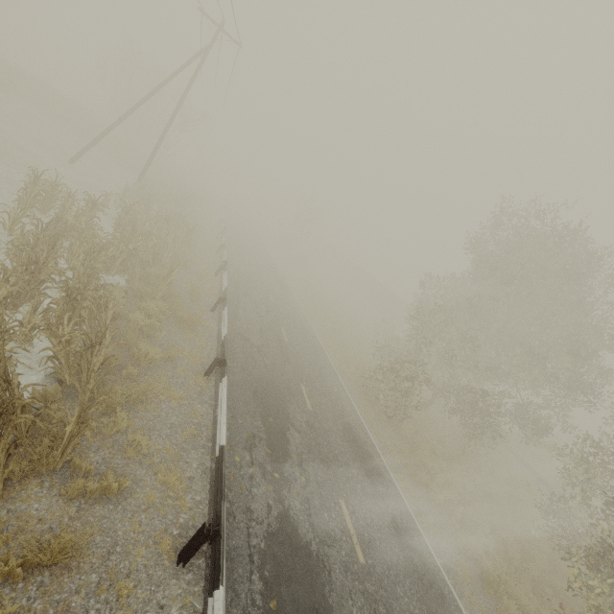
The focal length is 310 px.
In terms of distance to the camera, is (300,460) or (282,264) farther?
(282,264)

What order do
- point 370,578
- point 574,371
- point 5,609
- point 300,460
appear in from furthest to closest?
point 574,371, point 300,460, point 370,578, point 5,609

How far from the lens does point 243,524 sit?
20.4ft

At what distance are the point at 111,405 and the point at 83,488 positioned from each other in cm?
187

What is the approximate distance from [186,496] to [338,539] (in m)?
3.78

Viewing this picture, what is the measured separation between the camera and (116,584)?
14.4 ft

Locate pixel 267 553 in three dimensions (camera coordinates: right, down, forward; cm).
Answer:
(-78, 480, 599)

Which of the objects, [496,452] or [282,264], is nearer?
[496,452]

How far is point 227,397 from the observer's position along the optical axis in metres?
9.31

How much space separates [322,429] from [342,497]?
262 cm

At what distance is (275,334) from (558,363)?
1629cm

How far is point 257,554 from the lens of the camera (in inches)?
231

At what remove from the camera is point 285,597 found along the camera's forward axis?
551cm

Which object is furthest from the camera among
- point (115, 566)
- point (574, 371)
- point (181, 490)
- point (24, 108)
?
point (24, 108)

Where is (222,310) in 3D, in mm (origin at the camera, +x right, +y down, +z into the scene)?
(-4032, 159, 14578)

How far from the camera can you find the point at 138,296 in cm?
1124

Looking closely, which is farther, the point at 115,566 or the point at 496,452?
the point at 496,452

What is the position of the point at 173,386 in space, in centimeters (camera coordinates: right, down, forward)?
(-371, 219, 850)
